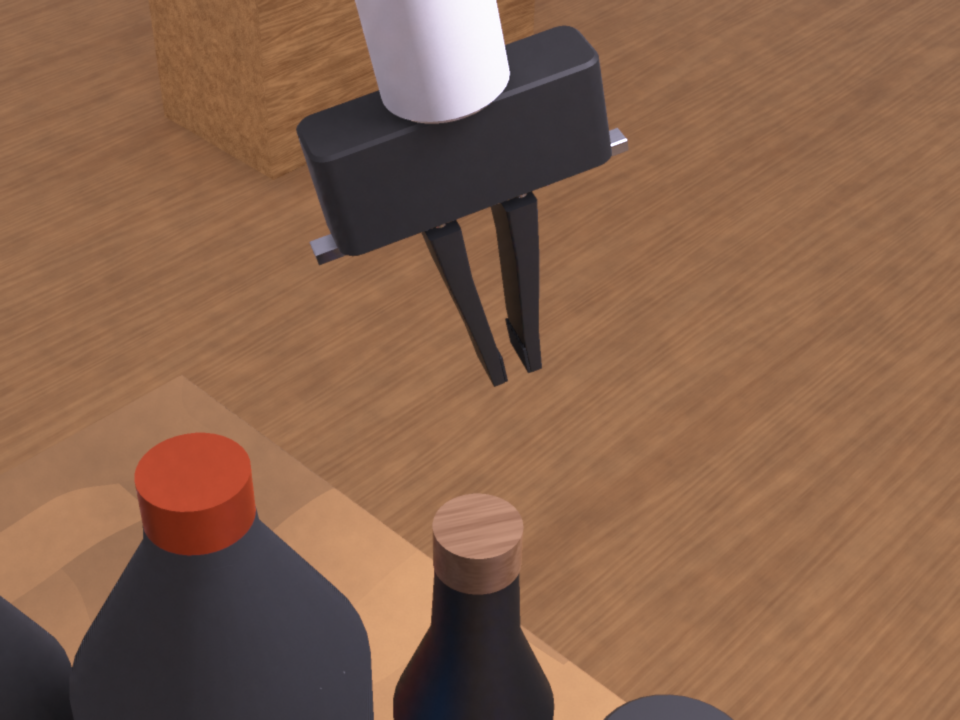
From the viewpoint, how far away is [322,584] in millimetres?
414

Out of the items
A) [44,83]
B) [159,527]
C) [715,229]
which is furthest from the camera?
[44,83]

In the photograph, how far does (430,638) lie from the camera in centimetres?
49.8

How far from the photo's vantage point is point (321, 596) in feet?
1.334

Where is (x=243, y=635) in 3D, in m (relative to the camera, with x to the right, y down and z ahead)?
(-0.063, 0.074, 0.379)

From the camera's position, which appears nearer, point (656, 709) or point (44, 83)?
point (656, 709)

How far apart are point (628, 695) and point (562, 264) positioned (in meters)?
0.881

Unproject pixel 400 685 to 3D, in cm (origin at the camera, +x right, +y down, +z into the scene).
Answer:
(-2.9, 12.0, 52.0)

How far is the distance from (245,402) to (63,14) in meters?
1.387

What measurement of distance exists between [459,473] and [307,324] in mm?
411

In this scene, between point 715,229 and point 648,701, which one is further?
point 715,229

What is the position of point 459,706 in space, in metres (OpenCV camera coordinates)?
(-0.007, 0.121, 0.494)

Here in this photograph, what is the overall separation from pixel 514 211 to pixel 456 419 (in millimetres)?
1495

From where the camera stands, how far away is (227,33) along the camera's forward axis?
95.39 inches

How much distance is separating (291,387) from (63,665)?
1.629 m

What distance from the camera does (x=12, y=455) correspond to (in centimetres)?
196.6

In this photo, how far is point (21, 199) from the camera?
8.116ft

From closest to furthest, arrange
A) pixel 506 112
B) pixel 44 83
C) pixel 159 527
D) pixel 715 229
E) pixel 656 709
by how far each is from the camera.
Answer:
1. pixel 159 527
2. pixel 506 112
3. pixel 656 709
4. pixel 715 229
5. pixel 44 83

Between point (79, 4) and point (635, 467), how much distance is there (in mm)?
1814

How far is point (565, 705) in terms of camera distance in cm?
69.4

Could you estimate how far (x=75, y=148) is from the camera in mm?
2612

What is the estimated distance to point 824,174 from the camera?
2588 mm

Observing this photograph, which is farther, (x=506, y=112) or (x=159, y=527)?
(x=506, y=112)
